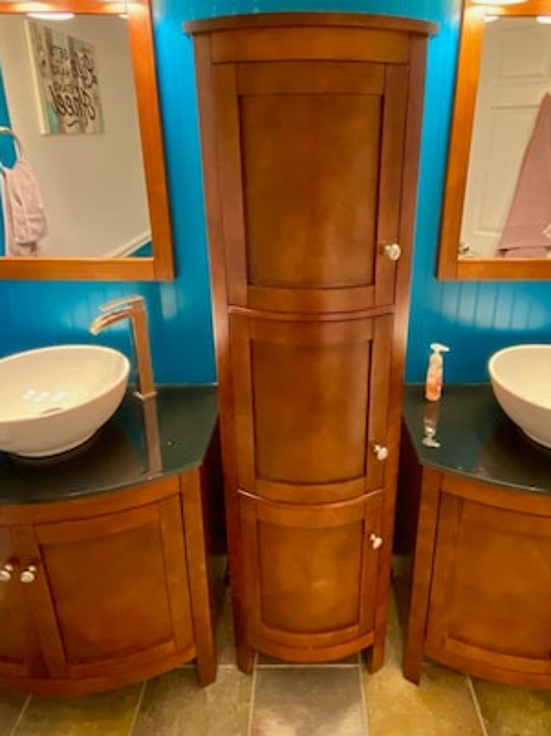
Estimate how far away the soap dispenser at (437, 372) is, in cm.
153.7
